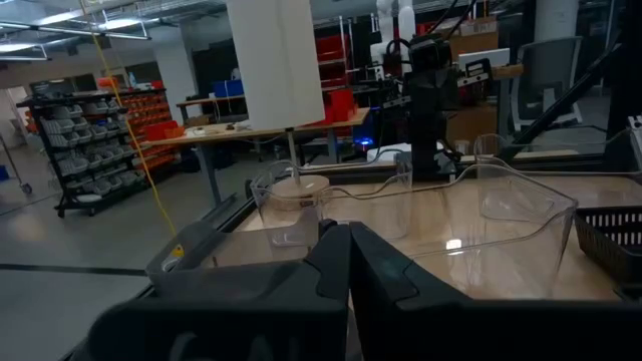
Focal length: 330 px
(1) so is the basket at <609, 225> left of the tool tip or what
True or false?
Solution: false
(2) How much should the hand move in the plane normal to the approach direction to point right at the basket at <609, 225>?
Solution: right 338 mm / down 127 mm
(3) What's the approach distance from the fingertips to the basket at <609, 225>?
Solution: roughly 256 mm
